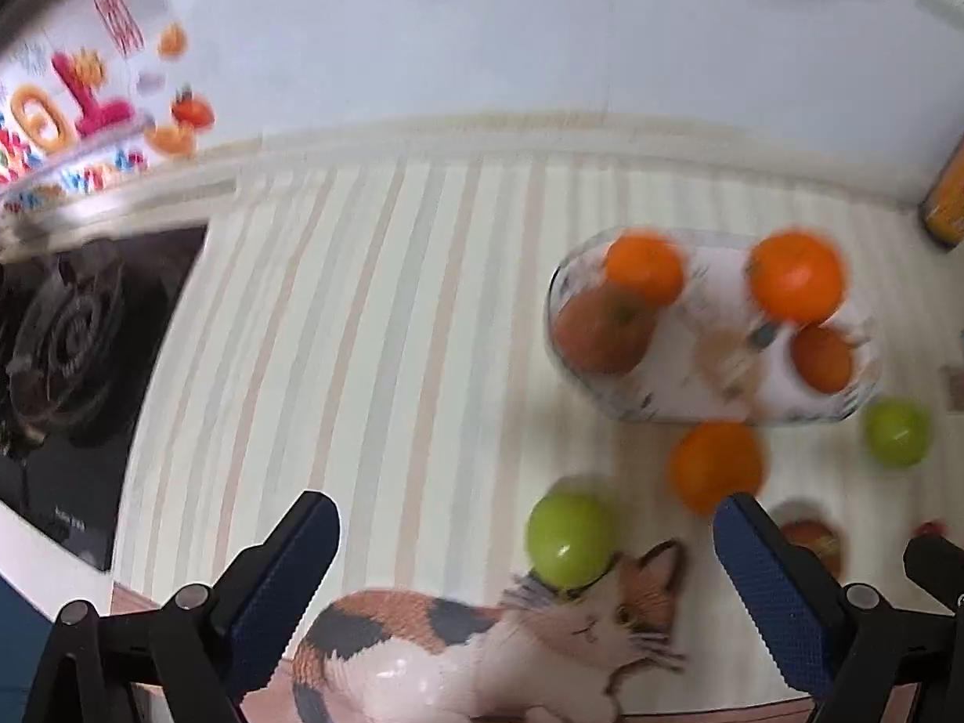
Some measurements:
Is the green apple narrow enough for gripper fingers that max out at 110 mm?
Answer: Yes
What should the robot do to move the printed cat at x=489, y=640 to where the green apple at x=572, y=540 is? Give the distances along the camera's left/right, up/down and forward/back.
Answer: Right: 51 mm, up: 83 mm and back: 17 mm
